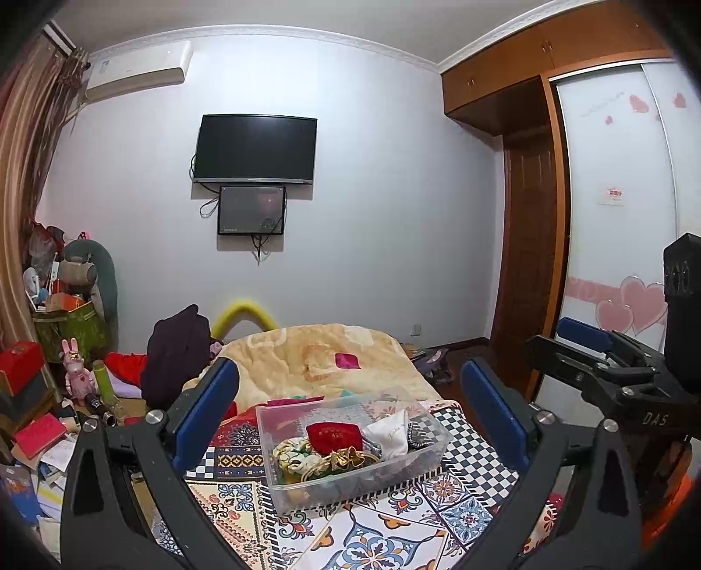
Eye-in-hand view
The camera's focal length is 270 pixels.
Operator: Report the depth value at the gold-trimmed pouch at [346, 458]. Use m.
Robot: 0.272 metres
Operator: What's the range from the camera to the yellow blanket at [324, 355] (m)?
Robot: 0.903 metres
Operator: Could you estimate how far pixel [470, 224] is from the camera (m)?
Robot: 2.099 metres
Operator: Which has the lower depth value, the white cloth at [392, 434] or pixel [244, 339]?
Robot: the white cloth at [392, 434]
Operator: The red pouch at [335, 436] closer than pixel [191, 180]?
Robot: yes
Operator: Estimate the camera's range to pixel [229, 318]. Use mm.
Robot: 1544 millimetres
